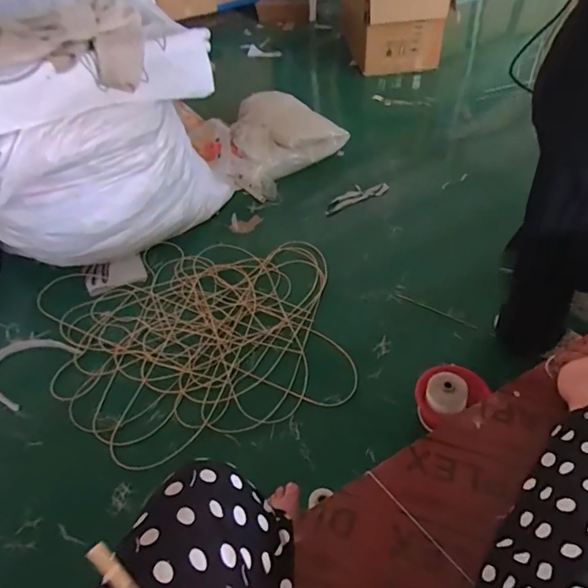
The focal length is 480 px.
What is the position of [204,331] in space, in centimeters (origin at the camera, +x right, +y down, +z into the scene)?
(-30.2, 12.7, 161.9)

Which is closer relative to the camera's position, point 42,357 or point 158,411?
point 158,411

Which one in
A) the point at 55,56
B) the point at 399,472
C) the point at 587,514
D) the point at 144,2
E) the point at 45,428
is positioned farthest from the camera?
the point at 144,2

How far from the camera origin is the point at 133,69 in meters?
1.476

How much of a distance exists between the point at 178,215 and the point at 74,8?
75.6 cm

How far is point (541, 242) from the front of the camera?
3.453ft

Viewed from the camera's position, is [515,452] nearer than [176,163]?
Yes

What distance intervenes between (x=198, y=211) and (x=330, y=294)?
675 mm

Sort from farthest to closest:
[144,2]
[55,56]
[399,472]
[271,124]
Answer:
[271,124] > [144,2] > [55,56] > [399,472]

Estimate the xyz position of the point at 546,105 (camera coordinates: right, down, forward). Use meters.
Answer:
(0.497, -0.372, 0.939)

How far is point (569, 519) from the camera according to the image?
0.476 metres

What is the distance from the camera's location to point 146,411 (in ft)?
4.742

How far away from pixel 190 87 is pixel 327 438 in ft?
3.761

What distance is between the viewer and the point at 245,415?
1.402 metres

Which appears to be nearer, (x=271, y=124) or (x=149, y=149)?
(x=149, y=149)

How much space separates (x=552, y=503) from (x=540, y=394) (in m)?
0.177

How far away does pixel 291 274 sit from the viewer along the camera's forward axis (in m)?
1.752

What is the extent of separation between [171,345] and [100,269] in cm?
52.2

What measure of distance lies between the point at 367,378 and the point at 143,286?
0.902 meters

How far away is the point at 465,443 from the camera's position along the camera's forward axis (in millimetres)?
622

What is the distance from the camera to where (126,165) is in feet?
5.081

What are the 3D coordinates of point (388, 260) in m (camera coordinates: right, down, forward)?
(0.375, -0.133, 1.900)

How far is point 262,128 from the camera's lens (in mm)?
2180
